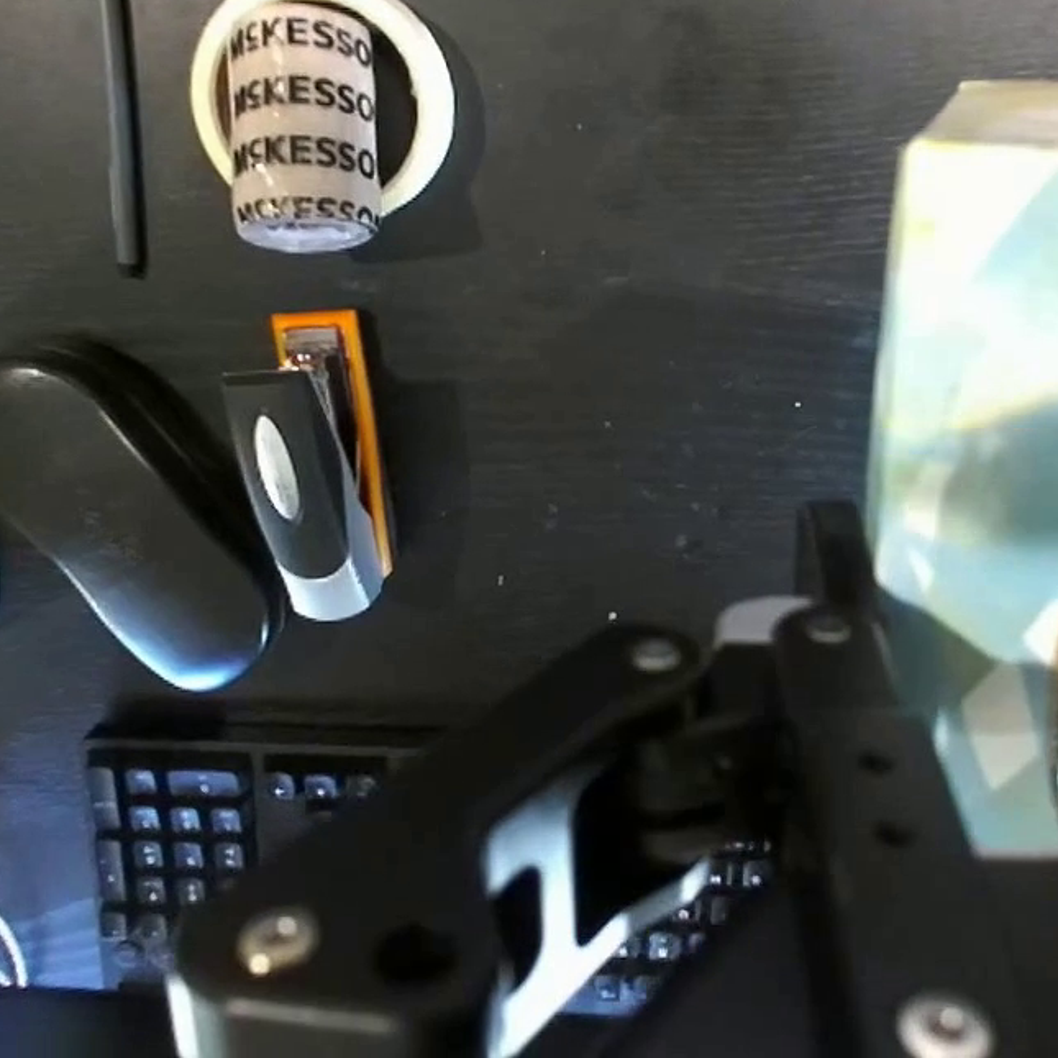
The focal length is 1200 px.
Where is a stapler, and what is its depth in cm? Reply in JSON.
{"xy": [299, 407], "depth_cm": 43.7}
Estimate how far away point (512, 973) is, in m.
0.10
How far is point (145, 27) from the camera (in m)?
0.47
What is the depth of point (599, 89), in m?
0.47
